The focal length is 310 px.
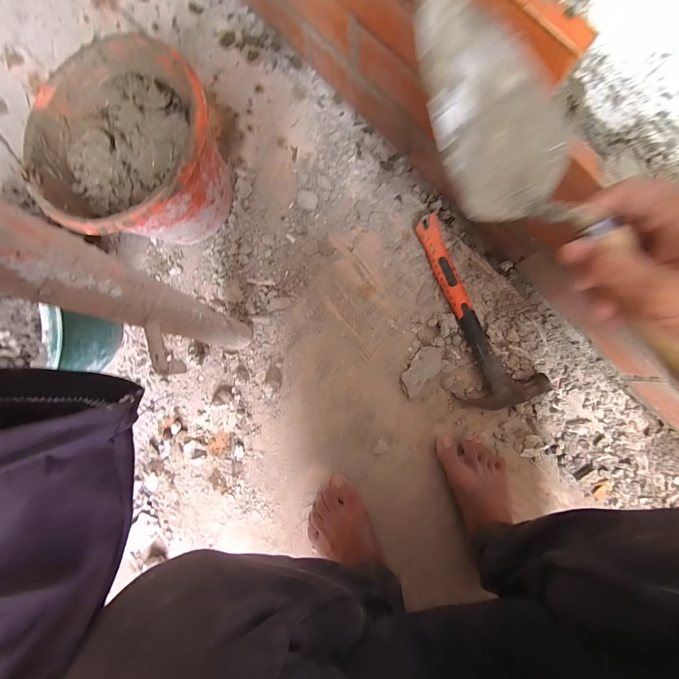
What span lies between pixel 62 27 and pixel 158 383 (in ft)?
2.302

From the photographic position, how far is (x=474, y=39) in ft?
0.668

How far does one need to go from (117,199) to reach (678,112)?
59.3cm

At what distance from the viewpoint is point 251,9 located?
1.838 ft

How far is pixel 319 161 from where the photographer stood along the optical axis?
0.524 meters

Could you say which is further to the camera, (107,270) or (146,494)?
(146,494)

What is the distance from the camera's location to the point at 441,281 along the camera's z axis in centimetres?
47.9

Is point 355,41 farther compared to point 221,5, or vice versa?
point 221,5

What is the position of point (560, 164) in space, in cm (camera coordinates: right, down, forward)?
(16.7, -13.2, 23.4)

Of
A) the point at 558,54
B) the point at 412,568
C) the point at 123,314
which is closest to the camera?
the point at 123,314

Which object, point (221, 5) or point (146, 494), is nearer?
point (146, 494)

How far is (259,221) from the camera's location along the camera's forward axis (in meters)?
0.521

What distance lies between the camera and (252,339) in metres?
0.514

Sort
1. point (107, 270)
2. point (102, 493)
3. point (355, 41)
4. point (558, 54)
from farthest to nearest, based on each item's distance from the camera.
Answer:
1. point (355, 41)
2. point (558, 54)
3. point (107, 270)
4. point (102, 493)

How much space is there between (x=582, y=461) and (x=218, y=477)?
56.3cm

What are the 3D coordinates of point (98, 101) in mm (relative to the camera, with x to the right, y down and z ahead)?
(-335, -330, 430)

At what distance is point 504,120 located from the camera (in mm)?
220

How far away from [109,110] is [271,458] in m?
0.544

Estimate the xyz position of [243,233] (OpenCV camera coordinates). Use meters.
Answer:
(-0.161, -0.176, 0.517)

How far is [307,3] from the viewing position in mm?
437

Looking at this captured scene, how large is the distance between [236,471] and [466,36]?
0.567 m

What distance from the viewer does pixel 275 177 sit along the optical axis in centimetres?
53.1

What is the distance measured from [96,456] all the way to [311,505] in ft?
1.309
